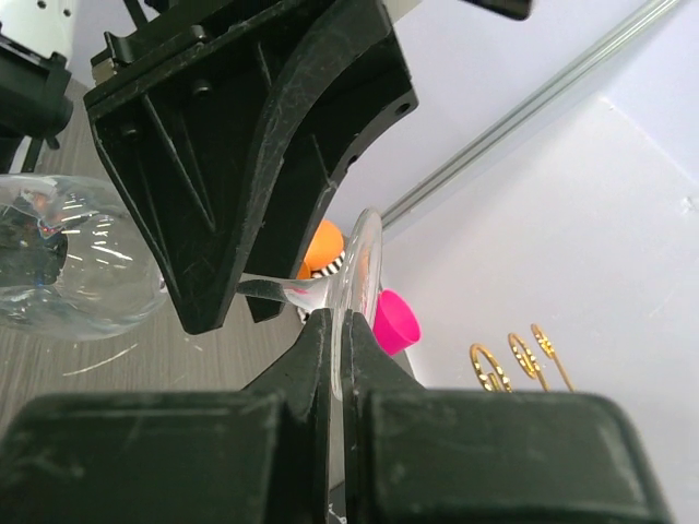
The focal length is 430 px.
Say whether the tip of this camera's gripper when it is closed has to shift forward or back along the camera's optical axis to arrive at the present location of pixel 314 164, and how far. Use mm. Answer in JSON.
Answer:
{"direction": "forward", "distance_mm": 31}

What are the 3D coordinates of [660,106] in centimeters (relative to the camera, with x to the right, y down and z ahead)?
(56.2, -28.5, 75.4)

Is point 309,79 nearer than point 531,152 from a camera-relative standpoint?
Yes

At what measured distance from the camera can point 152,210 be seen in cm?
14.7

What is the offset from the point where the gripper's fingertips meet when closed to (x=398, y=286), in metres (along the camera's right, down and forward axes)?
(0.130, 0.028, 0.858)

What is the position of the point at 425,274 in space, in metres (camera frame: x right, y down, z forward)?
(0.184, 0.017, 0.969)

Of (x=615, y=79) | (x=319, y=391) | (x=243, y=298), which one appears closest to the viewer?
(x=319, y=391)

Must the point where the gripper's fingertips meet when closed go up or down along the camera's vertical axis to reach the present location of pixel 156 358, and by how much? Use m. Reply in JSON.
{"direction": "down", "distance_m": 0.080}

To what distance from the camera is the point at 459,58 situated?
793 mm

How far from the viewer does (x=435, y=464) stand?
31 millimetres

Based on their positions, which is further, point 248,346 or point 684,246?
point 684,246

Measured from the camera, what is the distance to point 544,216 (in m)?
0.828

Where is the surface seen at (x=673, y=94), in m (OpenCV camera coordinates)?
(0.580, -0.304, 0.747)

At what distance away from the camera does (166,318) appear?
494 millimetres

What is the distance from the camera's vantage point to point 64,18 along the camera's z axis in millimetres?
356

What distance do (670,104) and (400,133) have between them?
0.478 meters

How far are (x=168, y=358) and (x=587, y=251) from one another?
698mm

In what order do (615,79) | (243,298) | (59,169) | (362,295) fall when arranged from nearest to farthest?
(362,295), (59,169), (243,298), (615,79)

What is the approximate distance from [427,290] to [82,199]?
0.839 meters

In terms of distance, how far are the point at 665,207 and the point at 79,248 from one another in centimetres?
83.0

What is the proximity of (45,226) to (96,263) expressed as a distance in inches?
0.85

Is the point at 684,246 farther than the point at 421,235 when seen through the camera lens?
No

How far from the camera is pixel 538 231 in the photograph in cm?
82.4

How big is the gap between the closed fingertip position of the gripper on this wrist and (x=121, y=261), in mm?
88

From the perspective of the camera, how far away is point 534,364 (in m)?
0.734

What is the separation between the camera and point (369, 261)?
0.168 metres

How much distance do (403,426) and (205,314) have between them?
0.124 metres
